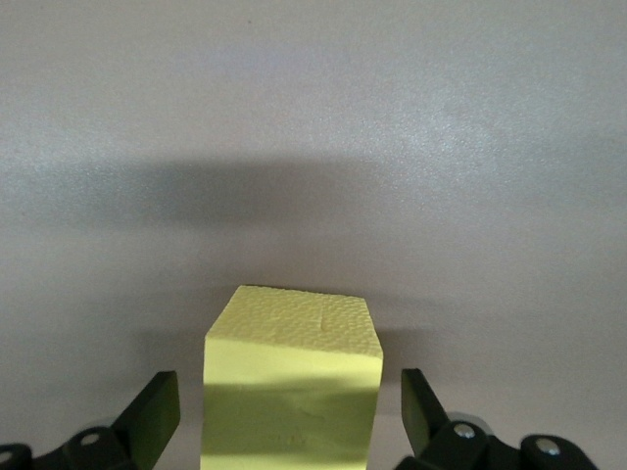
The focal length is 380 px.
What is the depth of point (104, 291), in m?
0.182
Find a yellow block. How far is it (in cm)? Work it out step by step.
Position in the image: (295, 357)
Endpoints: (203, 377), (379, 382)
Apparent size = √((379 - 203)² + (382 - 377)²) = 176 px
True size ≈ 5.7 cm
Depth = focal length · true size / apparent size = 380 · 5.7 / 176 = 12.3 cm
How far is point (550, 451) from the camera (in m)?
0.092
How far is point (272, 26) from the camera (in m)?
0.159
